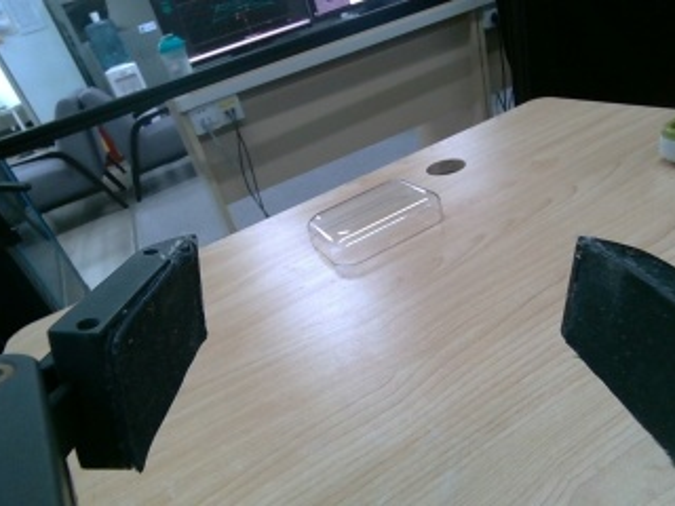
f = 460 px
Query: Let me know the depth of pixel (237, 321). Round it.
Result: Around 44 centimeters.
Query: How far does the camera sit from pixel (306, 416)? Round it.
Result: Pixel (306, 416) sits about 32 centimeters away.
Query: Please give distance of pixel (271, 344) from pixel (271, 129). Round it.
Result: roughly 103 centimeters
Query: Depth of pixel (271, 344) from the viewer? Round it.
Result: That's 40 centimeters.
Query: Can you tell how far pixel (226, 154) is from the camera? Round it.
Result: About 131 centimeters.
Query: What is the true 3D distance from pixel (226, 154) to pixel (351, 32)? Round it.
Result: ~47 centimeters
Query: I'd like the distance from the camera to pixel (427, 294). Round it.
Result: Approximately 39 centimeters.
